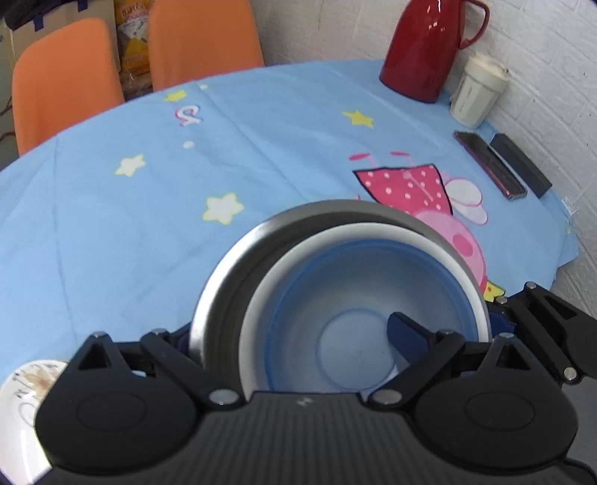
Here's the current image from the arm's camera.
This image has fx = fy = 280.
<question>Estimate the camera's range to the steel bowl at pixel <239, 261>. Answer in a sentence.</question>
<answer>Looking through the camera, the steel bowl at pixel <239, 261> is about 121 mm away.</answer>
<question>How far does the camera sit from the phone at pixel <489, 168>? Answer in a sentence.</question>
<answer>The distance from the camera to the phone at pixel <489, 168> is 368 mm.</answer>
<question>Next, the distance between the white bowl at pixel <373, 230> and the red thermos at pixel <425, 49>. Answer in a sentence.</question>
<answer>The straight-line distance between the white bowl at pixel <373, 230> and the red thermos at pixel <425, 49> is 485 mm.</answer>
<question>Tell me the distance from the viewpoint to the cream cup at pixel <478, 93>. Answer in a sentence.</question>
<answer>The depth at the cream cup at pixel <478, 93> is 388 mm.</answer>
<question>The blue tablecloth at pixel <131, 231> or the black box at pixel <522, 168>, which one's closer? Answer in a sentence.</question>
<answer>Looking at the black box at pixel <522, 168> and the blue tablecloth at pixel <131, 231>, the camera sits closer to the blue tablecloth.</answer>
